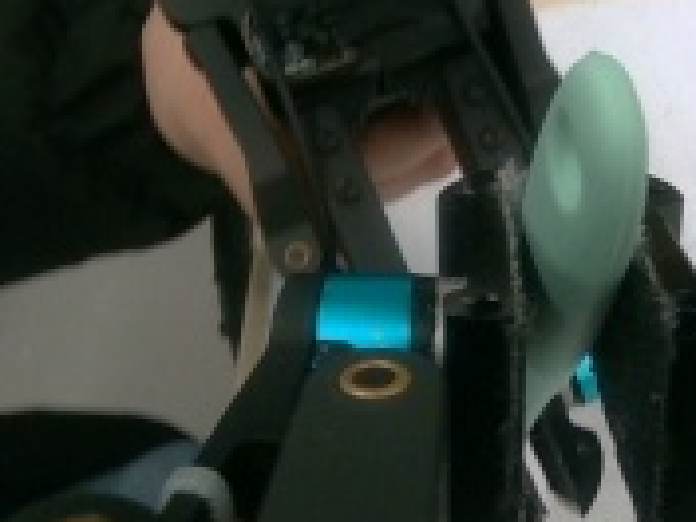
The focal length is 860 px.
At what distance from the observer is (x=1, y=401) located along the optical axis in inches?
54.33

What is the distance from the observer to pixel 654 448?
0.082m

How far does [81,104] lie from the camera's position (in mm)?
297

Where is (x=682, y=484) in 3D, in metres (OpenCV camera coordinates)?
(0.033, 0.022, 0.082)

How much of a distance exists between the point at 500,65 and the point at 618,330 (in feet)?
0.352

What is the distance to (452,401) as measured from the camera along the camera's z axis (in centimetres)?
8.1

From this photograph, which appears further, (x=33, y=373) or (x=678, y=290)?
(x=33, y=373)

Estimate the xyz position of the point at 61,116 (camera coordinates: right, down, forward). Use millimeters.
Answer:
(-94, -48, 298)

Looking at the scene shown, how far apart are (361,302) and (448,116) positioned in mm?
109

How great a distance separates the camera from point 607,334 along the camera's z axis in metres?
0.093

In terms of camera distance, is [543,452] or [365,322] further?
[543,452]

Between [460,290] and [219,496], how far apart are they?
1.15 inches

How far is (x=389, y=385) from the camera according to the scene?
70 mm

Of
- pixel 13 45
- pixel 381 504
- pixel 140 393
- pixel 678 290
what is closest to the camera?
pixel 381 504

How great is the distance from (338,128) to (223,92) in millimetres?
25

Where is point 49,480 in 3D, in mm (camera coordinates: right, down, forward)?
(-141, 105, 442)

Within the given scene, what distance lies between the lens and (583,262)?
8.7cm

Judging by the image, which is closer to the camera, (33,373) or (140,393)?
(140,393)

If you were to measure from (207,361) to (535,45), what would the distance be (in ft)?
3.755

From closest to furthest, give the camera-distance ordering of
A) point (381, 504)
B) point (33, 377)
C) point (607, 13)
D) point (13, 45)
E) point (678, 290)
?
point (381, 504) → point (678, 290) → point (13, 45) → point (607, 13) → point (33, 377)

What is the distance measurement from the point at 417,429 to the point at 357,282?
2.6 centimetres

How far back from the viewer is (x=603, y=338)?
94 mm

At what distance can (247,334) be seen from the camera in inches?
15.16
